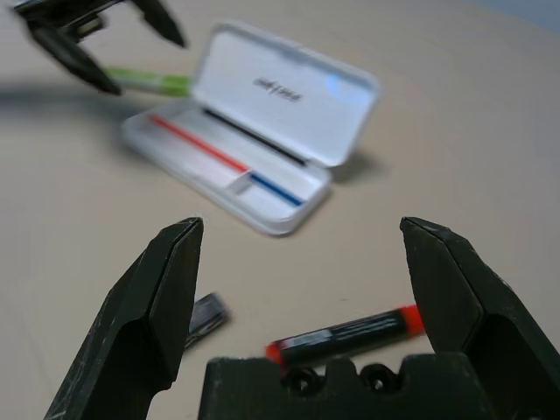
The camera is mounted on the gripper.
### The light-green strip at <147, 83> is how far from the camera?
15.6 inches

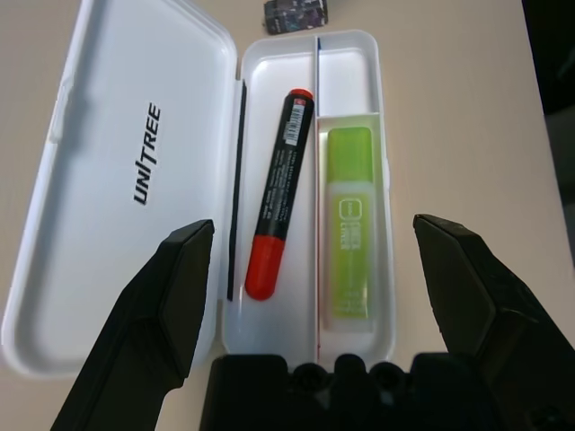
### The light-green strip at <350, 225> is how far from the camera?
7.3 inches

